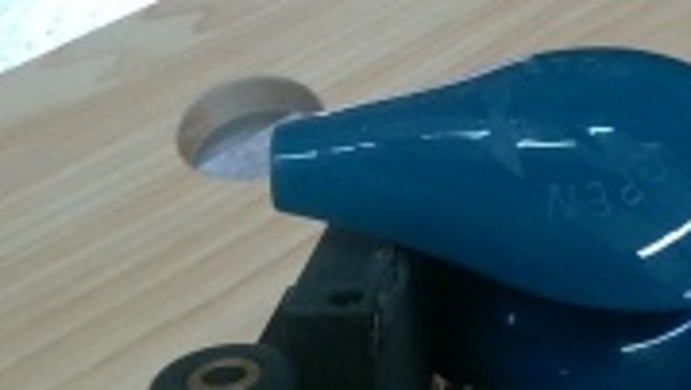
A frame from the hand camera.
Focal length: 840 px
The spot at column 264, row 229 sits 27.0 cm from the camera.
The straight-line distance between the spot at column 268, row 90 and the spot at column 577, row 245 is 24.9 cm.
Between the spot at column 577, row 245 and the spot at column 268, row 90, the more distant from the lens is the spot at column 268, row 90.
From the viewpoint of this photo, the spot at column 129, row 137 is 30.5 cm away.
